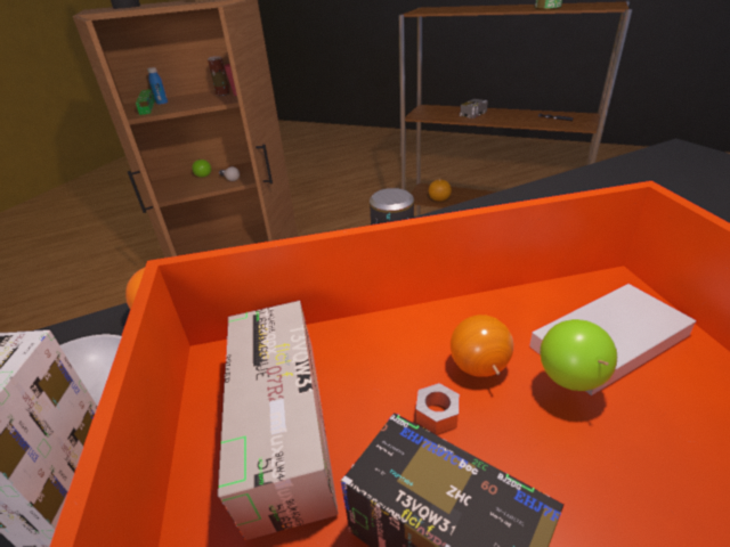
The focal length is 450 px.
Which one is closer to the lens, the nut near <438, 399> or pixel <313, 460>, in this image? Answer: Pixel <313, 460>
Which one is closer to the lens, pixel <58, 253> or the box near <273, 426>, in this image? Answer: The box near <273, 426>
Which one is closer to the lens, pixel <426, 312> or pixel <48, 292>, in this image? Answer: Pixel <426, 312>
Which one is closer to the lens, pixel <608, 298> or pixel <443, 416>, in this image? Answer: Pixel <443, 416>
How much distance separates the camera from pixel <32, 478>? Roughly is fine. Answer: 0.30 meters
